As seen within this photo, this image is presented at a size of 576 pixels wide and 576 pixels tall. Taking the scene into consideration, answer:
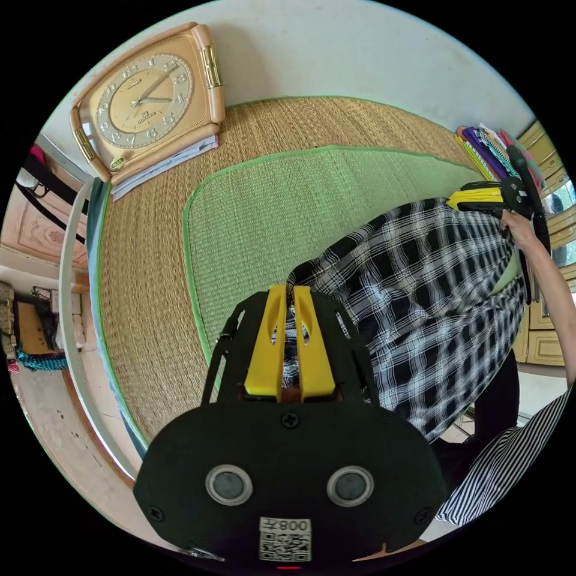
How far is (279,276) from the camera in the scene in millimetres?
229

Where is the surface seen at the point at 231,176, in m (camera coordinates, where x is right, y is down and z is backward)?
(-0.101, -0.202, -0.240)

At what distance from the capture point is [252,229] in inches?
9.18

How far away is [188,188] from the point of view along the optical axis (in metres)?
0.236

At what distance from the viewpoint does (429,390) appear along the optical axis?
0.212 meters

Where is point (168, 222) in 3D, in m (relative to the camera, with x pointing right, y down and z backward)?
(-0.208, -0.121, -0.229)

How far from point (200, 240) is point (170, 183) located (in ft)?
0.547

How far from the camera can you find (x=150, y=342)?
0.211 metres

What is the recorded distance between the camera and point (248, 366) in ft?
0.226

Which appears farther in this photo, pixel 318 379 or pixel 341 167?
pixel 341 167

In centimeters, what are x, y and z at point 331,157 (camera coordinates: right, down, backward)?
(7.6, -25.4, -25.0)

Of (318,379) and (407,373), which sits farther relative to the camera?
(407,373)

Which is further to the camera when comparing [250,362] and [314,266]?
[314,266]

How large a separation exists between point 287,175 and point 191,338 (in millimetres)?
299

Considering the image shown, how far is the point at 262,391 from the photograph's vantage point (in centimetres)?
6.1

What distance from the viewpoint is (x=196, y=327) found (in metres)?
0.217

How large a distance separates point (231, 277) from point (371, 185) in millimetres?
288

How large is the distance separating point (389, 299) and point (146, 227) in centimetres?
43.2

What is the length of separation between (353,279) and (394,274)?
2.76 inches

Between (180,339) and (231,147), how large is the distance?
1.187 feet

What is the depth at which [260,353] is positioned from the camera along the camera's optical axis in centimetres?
7.5
